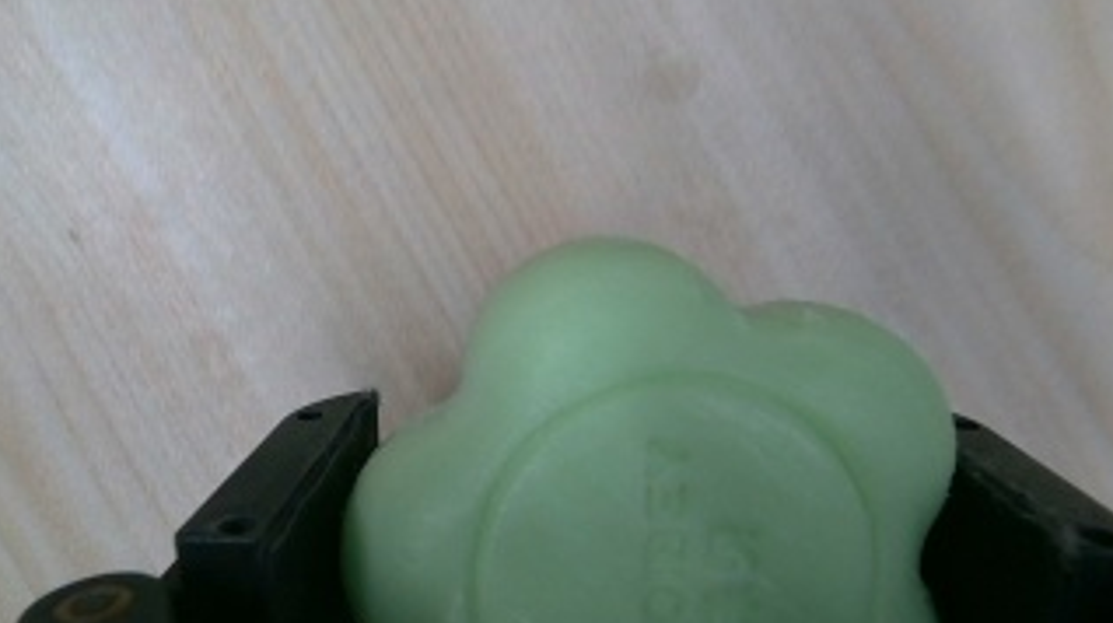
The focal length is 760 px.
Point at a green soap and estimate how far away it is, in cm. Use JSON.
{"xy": [635, 533], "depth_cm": 6.5}
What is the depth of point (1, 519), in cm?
12.0
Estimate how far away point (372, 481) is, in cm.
7.4
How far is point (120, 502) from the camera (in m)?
0.12
